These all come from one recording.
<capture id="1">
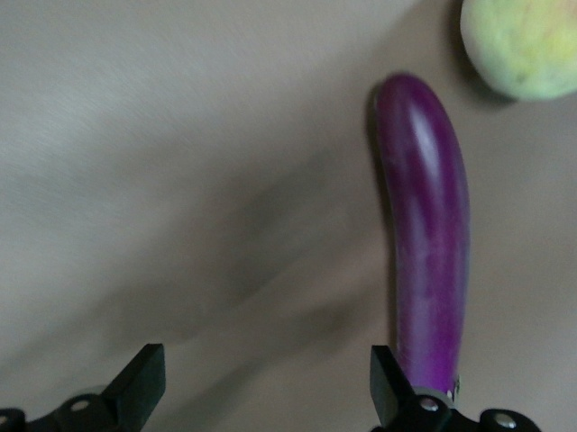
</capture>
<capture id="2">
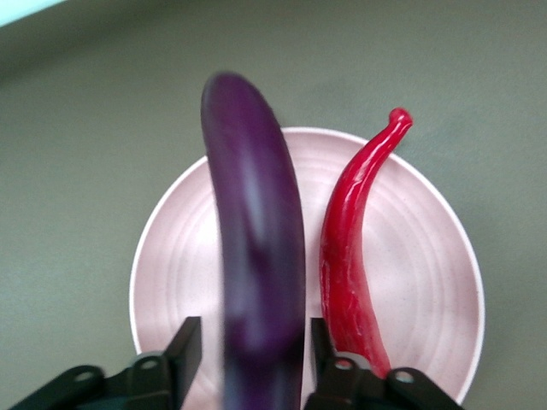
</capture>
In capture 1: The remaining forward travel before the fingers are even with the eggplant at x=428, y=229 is 1.9 centimetres.
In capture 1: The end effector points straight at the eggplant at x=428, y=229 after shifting 8.1 centimetres right and 5.6 centimetres up.
